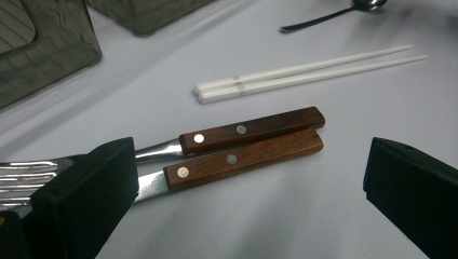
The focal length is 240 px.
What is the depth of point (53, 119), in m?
0.144
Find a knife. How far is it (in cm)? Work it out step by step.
Pixel: (192, 173)
Edge pixels: (223, 151), (229, 176)
Apparent span = √((229 − 223)² + (176 − 151)²) = 26 px
Actual span ≈ 1.5 cm
Depth = focal length × actual span / apparent span = 240 × 1.5 / 26 = 13.8 cm
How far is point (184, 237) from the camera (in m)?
0.116
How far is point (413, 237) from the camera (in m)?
0.066
